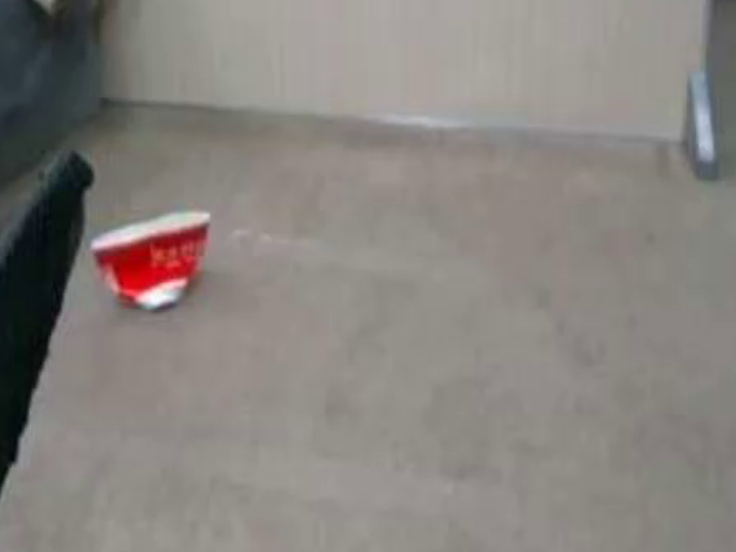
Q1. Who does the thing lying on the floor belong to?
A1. Can't tell from the photo.

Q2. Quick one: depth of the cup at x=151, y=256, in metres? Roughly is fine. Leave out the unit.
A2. 1.1

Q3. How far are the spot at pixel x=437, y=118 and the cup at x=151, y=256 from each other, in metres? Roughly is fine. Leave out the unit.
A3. 0.7

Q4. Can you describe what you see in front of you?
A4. I see a plain grey-brown floor with a red and white paper cup lying on it towards the left. A pale panel stands along the back, with a grey foot at its right end, and a dark shape juts in from the left edge. The picture is rather blurry.

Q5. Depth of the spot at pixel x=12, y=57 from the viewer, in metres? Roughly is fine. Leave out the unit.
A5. 1.3

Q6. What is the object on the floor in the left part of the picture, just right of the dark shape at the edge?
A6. It's a red and white cup that looks squashed or tipped over.

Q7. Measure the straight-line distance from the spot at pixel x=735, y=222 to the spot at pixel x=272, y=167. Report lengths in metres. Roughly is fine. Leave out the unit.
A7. 0.8

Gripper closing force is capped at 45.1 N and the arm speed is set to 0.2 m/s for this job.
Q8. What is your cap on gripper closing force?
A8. My gripper closing force is capped at 45.1 N.

